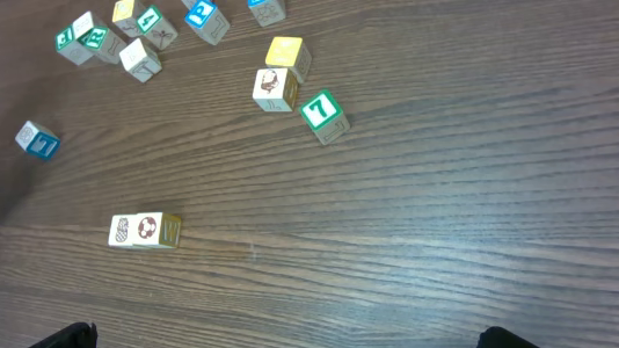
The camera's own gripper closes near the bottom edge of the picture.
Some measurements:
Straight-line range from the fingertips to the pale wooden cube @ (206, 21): 38.6 cm.
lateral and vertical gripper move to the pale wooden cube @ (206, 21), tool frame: Left by 9.8 cm / up by 8.5 cm.
